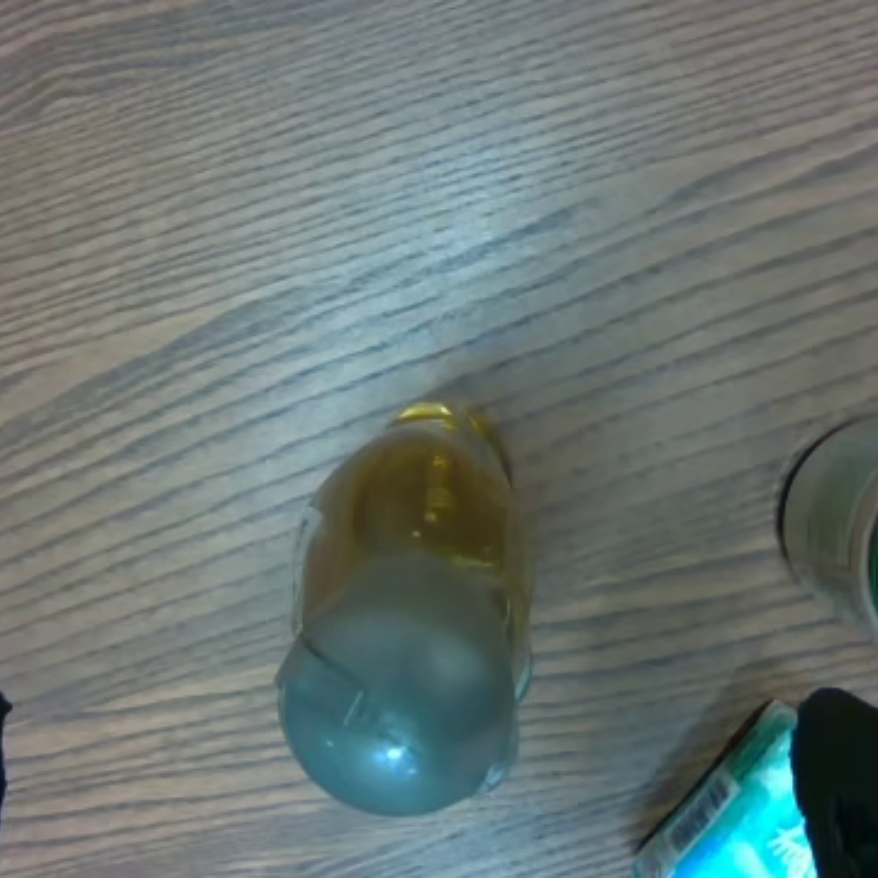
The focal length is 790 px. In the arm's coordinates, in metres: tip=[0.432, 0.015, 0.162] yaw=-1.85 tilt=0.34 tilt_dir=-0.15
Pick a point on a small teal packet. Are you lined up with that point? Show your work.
Small teal packet: at (732, 832)
Spot straight below the gripper: (413, 725)
Offset right in the image ≈ 0.090 m
Offset up in the image ≈ -0.098 m
Image right, in the arm's axes = (cos(yaw), sin(yaw)) = (cos(-1.85), sin(-1.85)) = (-0.276, -0.961)
Image up, in the arm's axes = (-sin(yaw), cos(yaw)) = (0.961, -0.276)
Move = offset right × image right + offset up × image up = 0.090 × (-0.276, -0.961) + (-0.098) × (0.961, -0.276) = (-0.119, -0.059) m
New position = tip + move = (0.432, 0.015) + (-0.119, -0.059) = (0.313, -0.044) m
Distance to move = √((-0.119)² + (-0.059)²) = 0.133 m
Lined up (within 0.02 m)? 0.133 ≥ 0.02, so no
